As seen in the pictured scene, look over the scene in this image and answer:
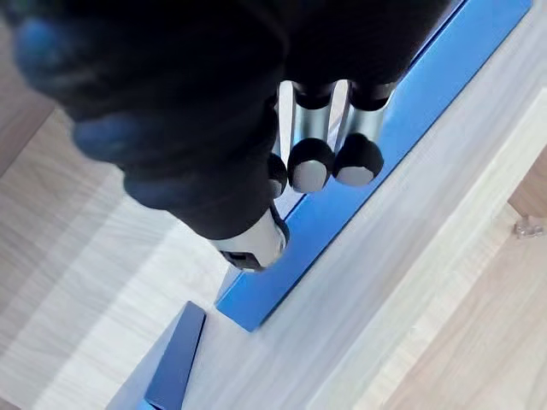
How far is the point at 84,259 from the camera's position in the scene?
426mm

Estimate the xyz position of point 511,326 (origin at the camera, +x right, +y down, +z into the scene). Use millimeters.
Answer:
(388, 176, 399)

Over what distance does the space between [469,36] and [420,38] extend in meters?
0.159

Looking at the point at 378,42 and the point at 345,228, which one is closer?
the point at 378,42

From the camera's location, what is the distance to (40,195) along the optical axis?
0.400m

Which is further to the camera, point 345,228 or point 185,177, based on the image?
point 345,228

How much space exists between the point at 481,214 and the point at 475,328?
447mm

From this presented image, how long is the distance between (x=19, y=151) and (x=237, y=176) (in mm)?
469

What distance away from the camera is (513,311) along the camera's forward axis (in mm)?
410

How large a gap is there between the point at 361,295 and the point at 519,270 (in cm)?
48.2

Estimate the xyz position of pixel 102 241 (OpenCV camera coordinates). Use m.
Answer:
(-0.274, 0.042, 0.428)

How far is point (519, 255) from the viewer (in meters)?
0.448

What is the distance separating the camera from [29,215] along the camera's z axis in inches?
15.78

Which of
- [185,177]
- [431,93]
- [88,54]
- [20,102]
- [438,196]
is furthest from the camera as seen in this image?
[20,102]

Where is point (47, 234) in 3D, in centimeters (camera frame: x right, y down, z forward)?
(-35.4, 3.0, 41.0)

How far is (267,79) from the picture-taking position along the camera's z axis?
55 millimetres

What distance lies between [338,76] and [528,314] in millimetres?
528

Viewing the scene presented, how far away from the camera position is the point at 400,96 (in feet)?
0.618

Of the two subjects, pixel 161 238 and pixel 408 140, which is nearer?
pixel 408 140

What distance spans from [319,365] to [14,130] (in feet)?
1.475

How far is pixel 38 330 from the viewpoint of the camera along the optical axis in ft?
1.376

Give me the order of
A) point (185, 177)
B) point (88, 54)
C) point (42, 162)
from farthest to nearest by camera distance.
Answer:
point (42, 162)
point (185, 177)
point (88, 54)

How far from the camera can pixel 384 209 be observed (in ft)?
0.596
